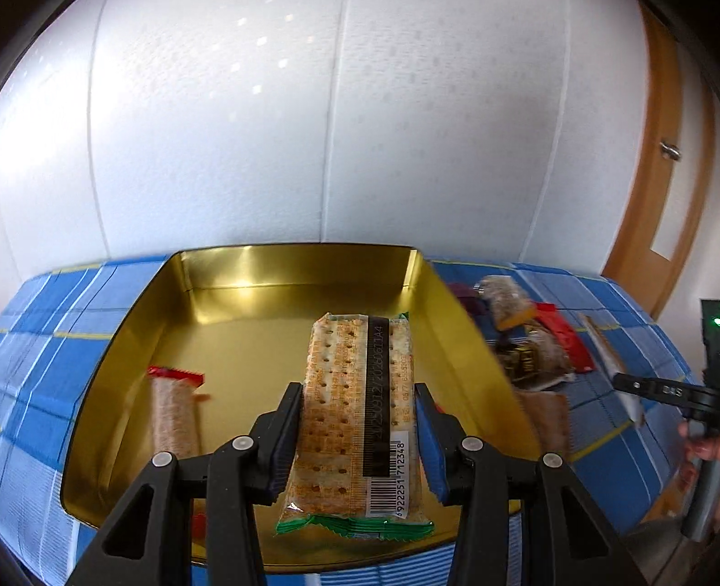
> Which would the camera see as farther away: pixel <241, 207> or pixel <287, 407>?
pixel <241, 207>
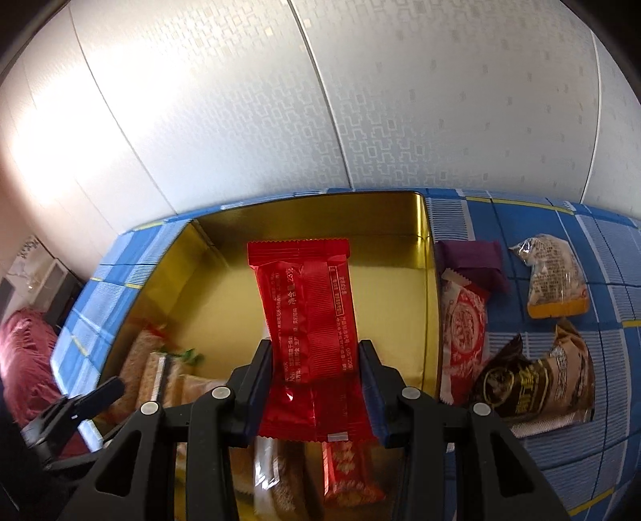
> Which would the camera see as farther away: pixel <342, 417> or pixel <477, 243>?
pixel <477, 243>
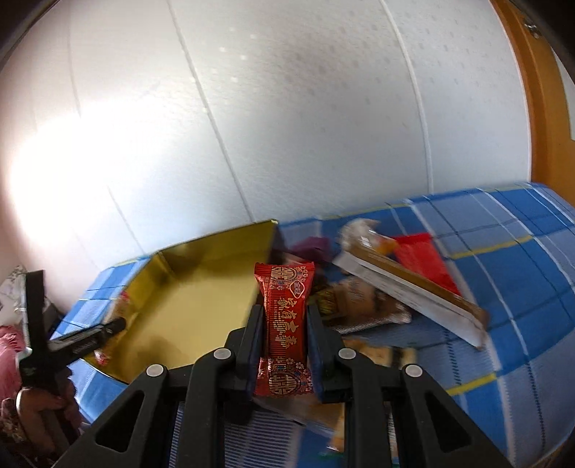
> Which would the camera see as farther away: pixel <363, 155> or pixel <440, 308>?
pixel <363, 155>
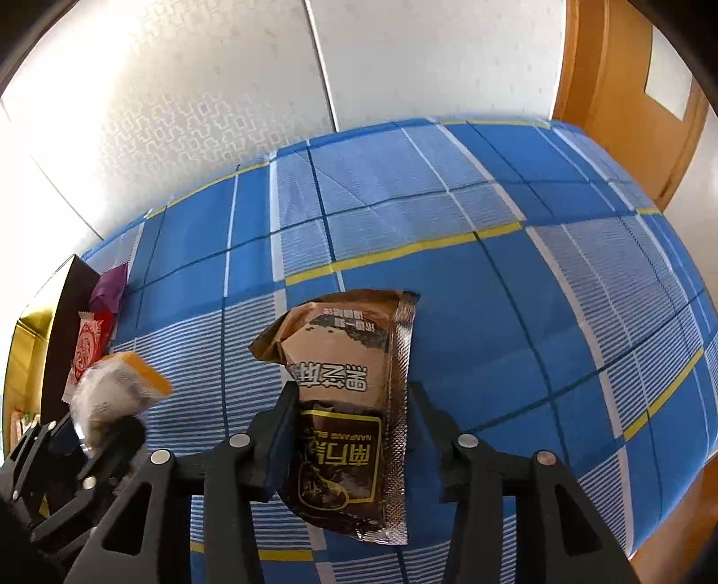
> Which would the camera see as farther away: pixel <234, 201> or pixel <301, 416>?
pixel <234, 201>
